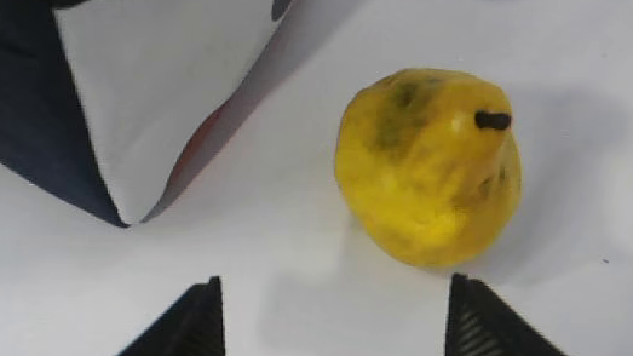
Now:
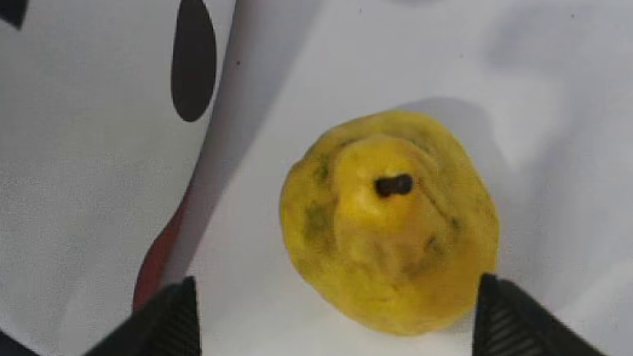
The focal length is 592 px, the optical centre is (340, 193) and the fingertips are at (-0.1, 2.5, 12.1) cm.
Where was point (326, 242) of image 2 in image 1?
[390, 158]
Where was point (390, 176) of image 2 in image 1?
[491, 112]
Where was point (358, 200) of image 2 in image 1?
[455, 124]
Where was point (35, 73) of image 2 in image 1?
out of view
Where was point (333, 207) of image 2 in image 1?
[413, 127]
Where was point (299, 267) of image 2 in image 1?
[342, 177]
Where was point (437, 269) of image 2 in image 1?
[476, 209]
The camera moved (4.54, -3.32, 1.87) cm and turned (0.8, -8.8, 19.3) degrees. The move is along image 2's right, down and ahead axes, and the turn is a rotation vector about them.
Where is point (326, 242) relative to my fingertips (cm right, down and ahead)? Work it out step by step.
In image 1: (390, 158)
Lens distortion: small
Corrected for the turn = (390, 158) rotated by (-0.8, 8.8, -19.3) degrees = (468, 135)
Shift in x = 468 − 326 = 142 px
Pixels from centre = 468 − 340 = 128 px
Depth = (focal length × move right − pixels from centre × move ahead) ÷ shift = (592 × 4.54 − 128 × 1.87) ÷ 142 = (2687.68 − 239.36) ÷ 142 = 2448.32 ÷ 142 = 17.2 cm
Right of the camera = (x − centre x) × depth ÷ focal length = (326 − 340) × 17.2 ÷ 592 = -0.4 cm
Down from the camera = (y − centre y) × depth ÷ focal length = (242 − 193) × 17.2 ÷ 592 = 1.4 cm
From the fingertips = (right, down, depth) − fingertips = (-0.4, 1.4, 17.2) − (-0.1, 2.5, 12.1) = (-0.3, -1.1, 5.1) cm
Would closing now pinch that exact spot? no
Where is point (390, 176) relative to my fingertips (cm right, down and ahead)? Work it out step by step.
In image 1: (491, 112)
Lens distortion: small
Corrected for the turn = (491, 112) rotated by (-0.8, 8.8, -19.3) degrees = (554, 53)
Shift in x = 554 − 390 = 164 px
Pixels from centre = 554 − 340 = 214 px
Depth = (focal length × move right − pixels from centre × move ahead) ÷ shift = (592 × 4.54 − 214 × 1.87) ÷ 164 = (2687.68 − 400.18) ÷ 164 = 2287.5 ÷ 164 = 13.9 cm
Right of the camera = (x − centre x) × depth ÷ focal length = (390 − 340) × 13.9 ÷ 592 = 1.2 cm
Down from the camera = (y − centre y) × depth ÷ focal length = (176 − 193) × 13.9 ÷ 592 = -0.4 cm
From the fingertips = (right, down, depth) − fingertips = (1.2, -0.4, 13.9) − (-0.1, 2.5, 12.1) = (1.3, -2.9, 1.8) cm
Would closing now pinch that exact spot? no
